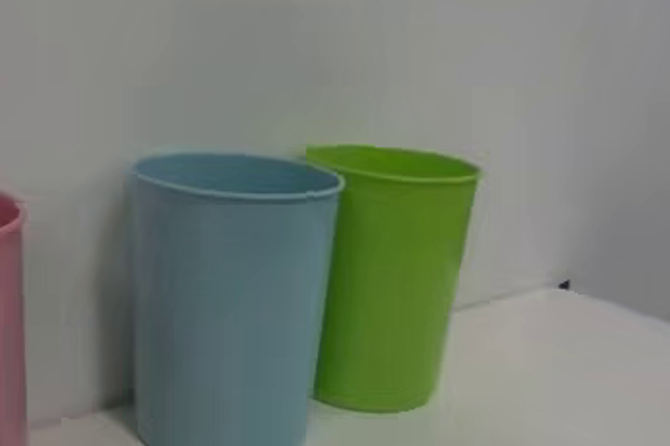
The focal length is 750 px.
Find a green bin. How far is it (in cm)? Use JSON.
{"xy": [389, 274], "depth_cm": 64.8}
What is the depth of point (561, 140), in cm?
96.9
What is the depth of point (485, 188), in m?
0.90
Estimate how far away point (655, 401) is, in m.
0.77
